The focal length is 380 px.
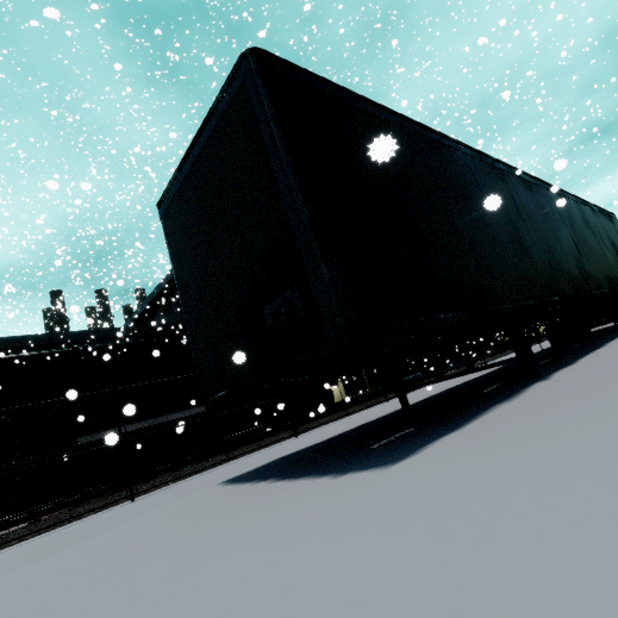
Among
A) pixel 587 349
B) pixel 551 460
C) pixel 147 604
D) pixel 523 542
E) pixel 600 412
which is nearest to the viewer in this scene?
pixel 523 542

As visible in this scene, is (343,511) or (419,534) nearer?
(419,534)

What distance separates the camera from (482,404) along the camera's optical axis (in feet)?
13.7

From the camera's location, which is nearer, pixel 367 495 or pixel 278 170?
pixel 367 495

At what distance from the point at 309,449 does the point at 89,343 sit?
29.2 m

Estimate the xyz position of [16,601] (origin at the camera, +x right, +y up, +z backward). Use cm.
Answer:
(-166, -166, -216)

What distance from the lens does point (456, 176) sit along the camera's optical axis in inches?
212

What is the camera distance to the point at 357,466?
9.68 ft

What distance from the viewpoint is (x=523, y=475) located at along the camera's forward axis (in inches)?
63.3

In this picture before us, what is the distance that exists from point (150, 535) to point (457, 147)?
20.3 ft

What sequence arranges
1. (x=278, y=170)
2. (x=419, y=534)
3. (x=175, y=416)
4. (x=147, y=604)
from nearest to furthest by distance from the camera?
(x=419, y=534), (x=147, y=604), (x=278, y=170), (x=175, y=416)

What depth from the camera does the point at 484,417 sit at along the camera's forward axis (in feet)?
10.8

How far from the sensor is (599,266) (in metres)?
8.95

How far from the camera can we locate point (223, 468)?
8.27 meters

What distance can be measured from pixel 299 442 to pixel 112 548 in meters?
6.99

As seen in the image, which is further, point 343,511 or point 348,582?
point 343,511

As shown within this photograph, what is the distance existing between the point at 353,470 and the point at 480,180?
5063 millimetres

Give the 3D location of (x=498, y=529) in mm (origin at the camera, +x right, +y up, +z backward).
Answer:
(614, -715, -1218)

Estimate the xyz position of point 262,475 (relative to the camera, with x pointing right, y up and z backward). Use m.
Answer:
(-0.49, -1.76, -3.99)

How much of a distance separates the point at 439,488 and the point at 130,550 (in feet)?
7.00

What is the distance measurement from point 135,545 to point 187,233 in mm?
3241

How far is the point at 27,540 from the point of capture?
6.11 metres

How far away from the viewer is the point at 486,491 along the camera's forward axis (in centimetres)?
158
